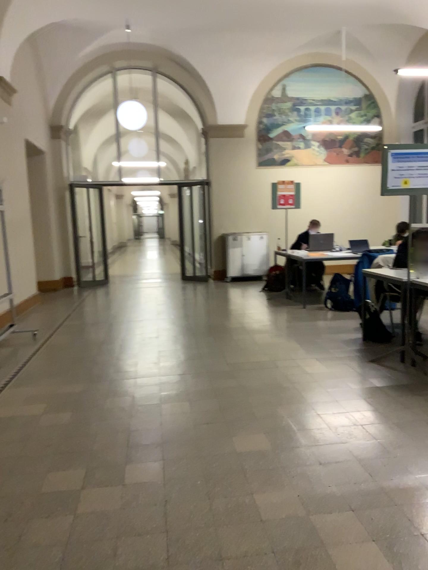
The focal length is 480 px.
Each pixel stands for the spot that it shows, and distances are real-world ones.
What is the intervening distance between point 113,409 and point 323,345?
224 cm

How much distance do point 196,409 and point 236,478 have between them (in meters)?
0.89

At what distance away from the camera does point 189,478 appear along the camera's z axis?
7.64 feet

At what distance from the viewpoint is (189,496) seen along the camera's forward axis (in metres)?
2.18

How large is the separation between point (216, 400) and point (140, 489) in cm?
113

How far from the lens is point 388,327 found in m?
4.63

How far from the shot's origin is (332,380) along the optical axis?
143 inches

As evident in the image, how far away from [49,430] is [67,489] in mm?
737

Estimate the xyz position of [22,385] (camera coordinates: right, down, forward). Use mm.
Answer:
(-1503, 840, 3748)

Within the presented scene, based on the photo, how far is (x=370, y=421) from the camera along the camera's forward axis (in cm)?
291

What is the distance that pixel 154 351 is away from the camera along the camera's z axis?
14.9 feet

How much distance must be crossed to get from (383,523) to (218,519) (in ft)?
2.22

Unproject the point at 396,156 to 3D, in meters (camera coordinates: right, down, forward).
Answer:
(1.46, -0.98, 3.79)

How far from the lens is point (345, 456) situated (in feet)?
8.16

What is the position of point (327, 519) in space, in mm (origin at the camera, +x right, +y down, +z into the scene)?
(477, 1000, 1979)

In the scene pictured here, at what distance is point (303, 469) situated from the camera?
237 centimetres

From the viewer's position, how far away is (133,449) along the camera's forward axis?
104 inches
